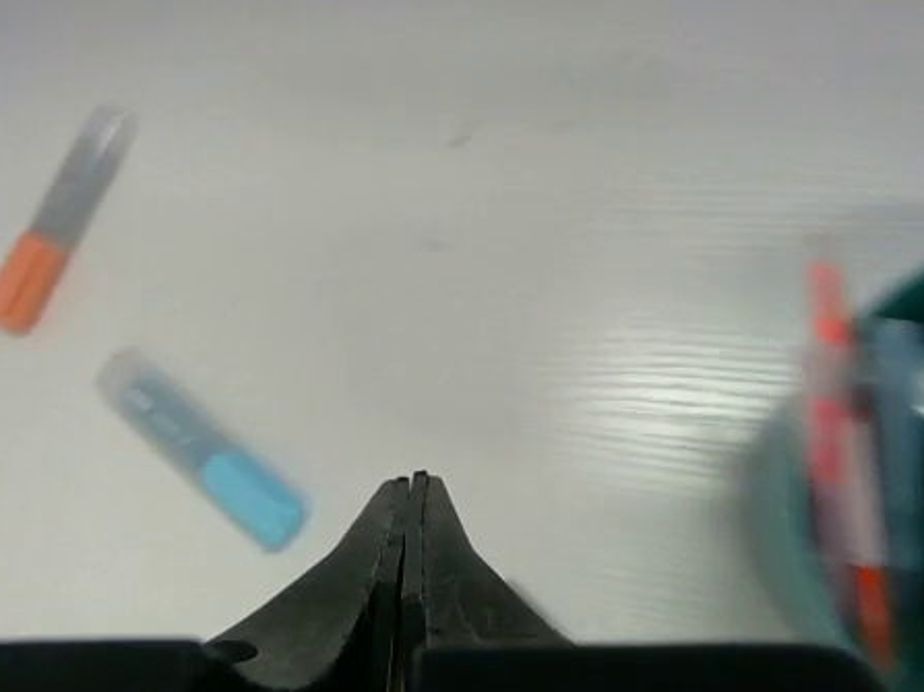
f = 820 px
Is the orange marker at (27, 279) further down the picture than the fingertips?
No
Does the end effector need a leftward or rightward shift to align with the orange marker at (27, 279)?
left
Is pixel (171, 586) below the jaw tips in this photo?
Yes
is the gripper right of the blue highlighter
Yes
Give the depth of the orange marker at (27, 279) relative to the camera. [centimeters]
37.9
